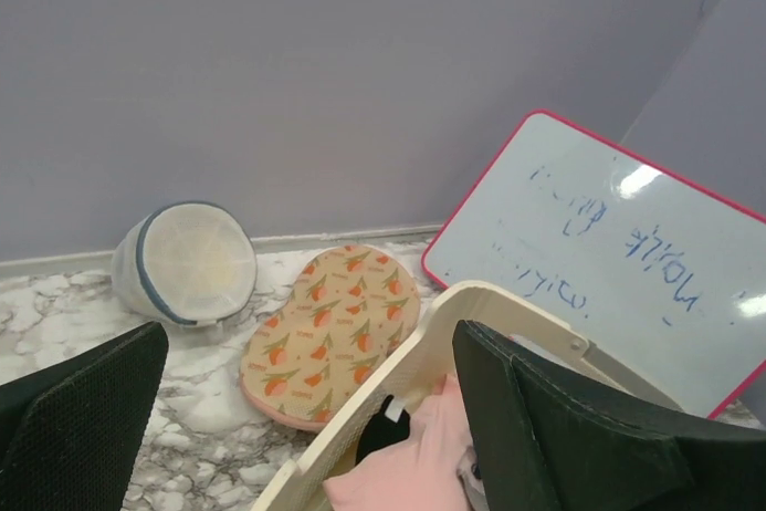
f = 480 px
Prompt: What depth would a depth sensor at the camera report for the laundry bag at (182, 266)? Tell me briefly.
Response: The distance between the lens and the laundry bag at (182, 266) is 601 millimeters.

Prompt: width of the laundry bag at (182, 266)? Tell me briefly.
Response: Width-wise, the laundry bag at (182, 266) comes in at 179 millimeters.

Prompt: What's the camera's distance to the cream basket at (522, 320)? Tell me briefly.
Response: The camera sees the cream basket at (522, 320) at a depth of 499 millimeters.

